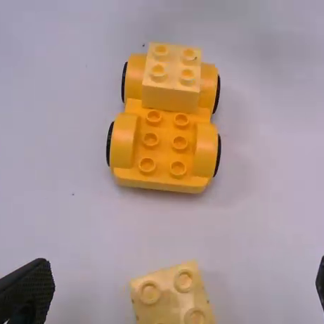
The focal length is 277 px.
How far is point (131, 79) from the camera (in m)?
0.161
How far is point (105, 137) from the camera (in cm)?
17.4
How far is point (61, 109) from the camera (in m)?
0.180
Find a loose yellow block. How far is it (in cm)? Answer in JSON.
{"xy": [173, 303], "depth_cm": 11.7}
